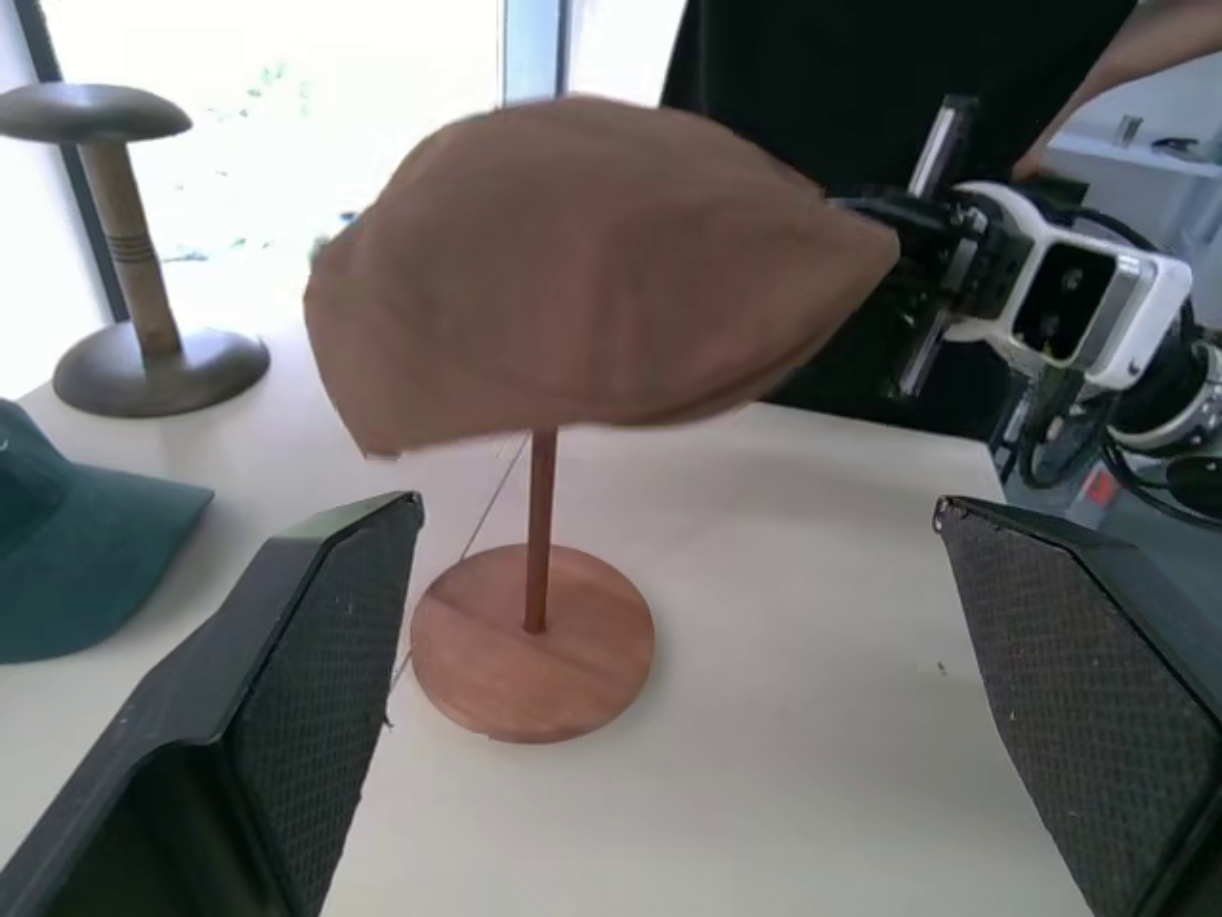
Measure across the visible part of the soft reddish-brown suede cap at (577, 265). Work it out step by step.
True span ≈ 20.5 cm
Edge pixels: (305, 296), (888, 230)
Span in pixels = √((888 - 305)² + (296 - 230)²) = 587 px
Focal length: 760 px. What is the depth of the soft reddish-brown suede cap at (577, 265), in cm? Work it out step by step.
Depth = focal length · true span / span in pixels = 760 · 20.5 / 587 = 26.5 cm
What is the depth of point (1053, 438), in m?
0.371
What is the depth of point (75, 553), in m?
0.415
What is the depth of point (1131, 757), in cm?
6.6
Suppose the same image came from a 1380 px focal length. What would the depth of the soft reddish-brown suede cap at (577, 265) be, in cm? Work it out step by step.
Depth = focal length · true span / span in pixels = 1380 · 20.5 / 587 = 48.2 cm
